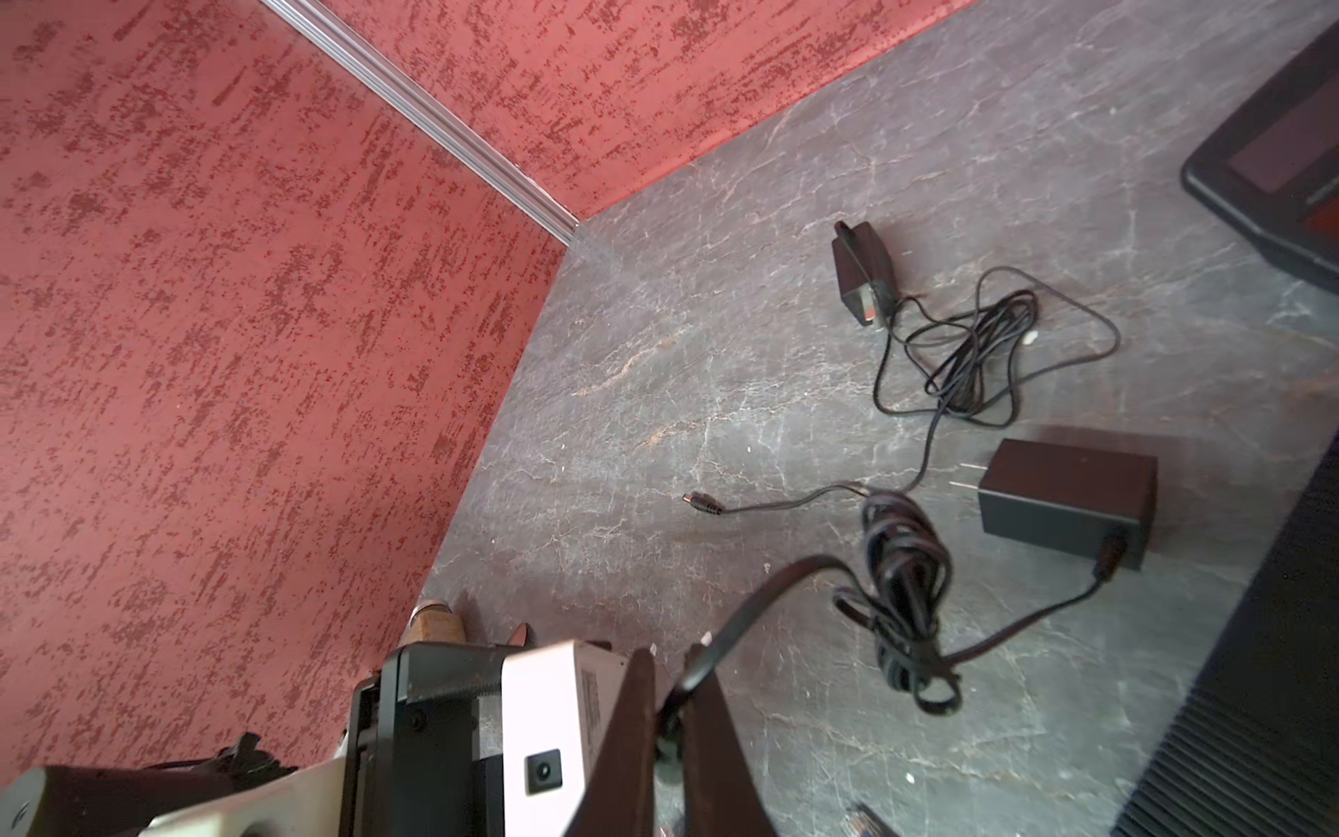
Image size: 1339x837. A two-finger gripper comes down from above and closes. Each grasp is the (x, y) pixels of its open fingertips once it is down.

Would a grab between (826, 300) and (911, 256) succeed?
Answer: Yes

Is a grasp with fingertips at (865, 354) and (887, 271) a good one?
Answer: No

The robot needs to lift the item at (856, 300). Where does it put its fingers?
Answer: [[838, 319], [911, 276]]

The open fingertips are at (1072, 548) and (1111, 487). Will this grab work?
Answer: No

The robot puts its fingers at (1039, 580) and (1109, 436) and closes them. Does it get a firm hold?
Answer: Yes

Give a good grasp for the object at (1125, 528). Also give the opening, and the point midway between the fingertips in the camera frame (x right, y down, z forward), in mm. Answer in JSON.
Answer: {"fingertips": [[970, 481], [1195, 553]], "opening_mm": 73, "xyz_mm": [167, 41, 194]}

